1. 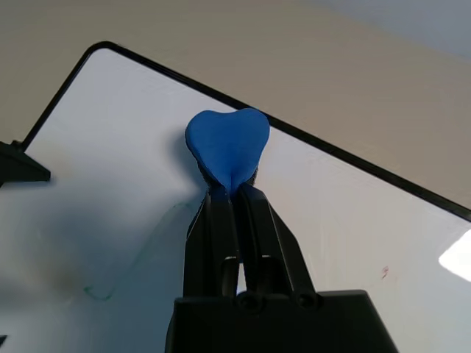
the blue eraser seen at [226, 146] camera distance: 138 mm.
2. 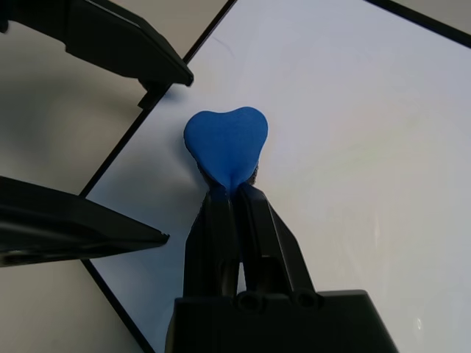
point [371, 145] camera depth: 171 mm.
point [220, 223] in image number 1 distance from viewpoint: 95 mm.
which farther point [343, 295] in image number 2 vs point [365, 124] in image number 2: Point [365, 124] in image number 2.
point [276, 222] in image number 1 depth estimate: 99 mm.
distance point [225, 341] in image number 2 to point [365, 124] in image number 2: 156 mm.
